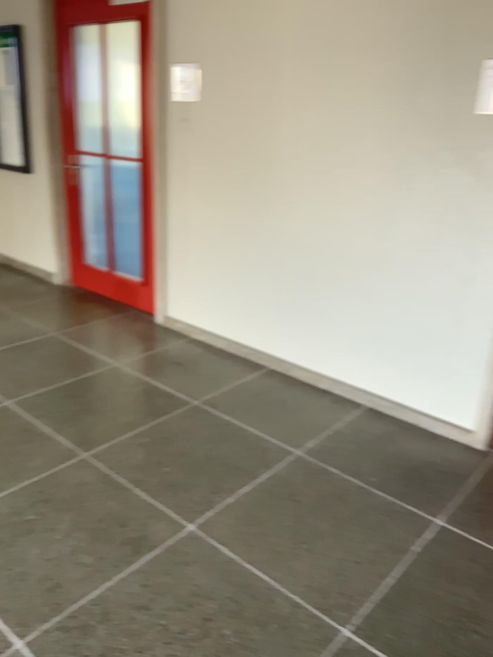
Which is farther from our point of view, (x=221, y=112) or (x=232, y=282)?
(x=232, y=282)

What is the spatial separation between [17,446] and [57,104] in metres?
2.95

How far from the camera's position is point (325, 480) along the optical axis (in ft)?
7.98

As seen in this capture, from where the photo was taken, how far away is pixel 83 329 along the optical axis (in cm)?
391

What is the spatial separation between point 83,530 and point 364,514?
3.50ft

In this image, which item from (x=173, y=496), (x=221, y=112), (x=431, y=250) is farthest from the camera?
(x=221, y=112)

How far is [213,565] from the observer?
6.40 feet

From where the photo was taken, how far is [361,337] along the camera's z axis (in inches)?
121

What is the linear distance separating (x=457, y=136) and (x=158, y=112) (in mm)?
1956

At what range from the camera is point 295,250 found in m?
3.22

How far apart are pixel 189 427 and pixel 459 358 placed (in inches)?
52.8

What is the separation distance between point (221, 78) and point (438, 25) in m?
1.29

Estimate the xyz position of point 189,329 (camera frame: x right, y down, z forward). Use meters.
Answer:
(-0.39, 0.01, 3.94)

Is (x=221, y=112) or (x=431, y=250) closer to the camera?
(x=431, y=250)

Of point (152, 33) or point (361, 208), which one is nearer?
point (361, 208)

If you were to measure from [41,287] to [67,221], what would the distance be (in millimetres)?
607

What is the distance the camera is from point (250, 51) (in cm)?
310

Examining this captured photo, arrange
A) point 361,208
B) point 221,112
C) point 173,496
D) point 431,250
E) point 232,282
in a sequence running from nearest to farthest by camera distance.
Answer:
point 173,496, point 431,250, point 361,208, point 221,112, point 232,282

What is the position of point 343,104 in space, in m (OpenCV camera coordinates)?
(0.48, -1.11, 2.81)

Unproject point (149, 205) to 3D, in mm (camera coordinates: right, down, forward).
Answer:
(-652, -834, 3859)

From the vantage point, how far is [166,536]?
207 centimetres

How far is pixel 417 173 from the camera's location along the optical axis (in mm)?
2647

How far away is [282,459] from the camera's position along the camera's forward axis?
8.43ft
